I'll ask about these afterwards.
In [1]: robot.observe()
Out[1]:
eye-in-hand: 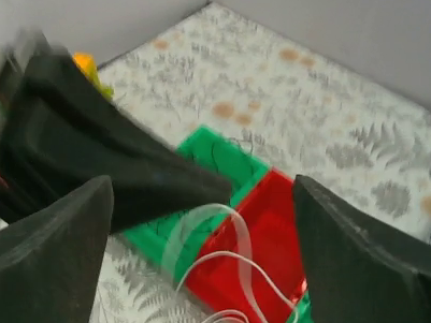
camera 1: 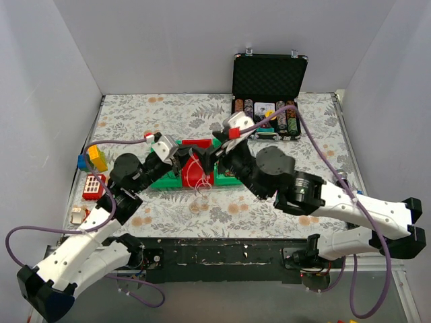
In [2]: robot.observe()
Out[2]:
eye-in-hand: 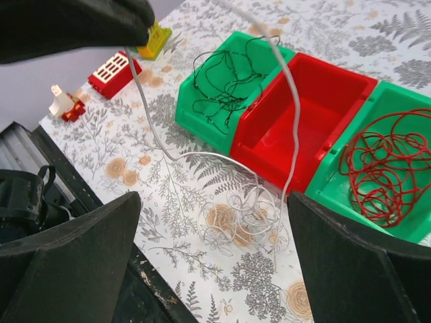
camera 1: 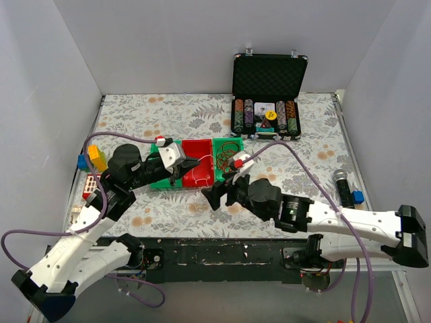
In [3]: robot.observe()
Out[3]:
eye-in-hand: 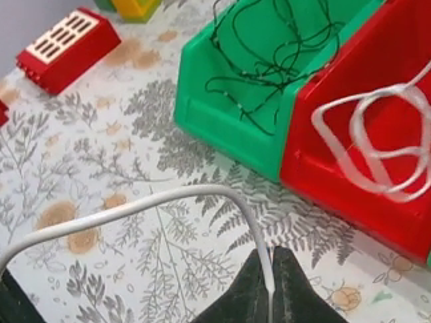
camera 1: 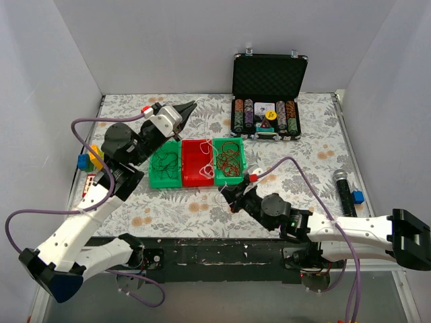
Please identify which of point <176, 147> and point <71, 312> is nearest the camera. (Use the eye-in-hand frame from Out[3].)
point <71, 312>
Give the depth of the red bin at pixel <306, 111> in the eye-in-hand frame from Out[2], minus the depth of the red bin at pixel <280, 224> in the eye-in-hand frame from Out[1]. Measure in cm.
-16.7
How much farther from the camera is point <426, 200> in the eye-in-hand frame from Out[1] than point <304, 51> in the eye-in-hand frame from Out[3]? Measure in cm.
15.4
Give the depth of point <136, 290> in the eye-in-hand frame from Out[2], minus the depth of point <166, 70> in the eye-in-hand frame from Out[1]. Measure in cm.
-43.2
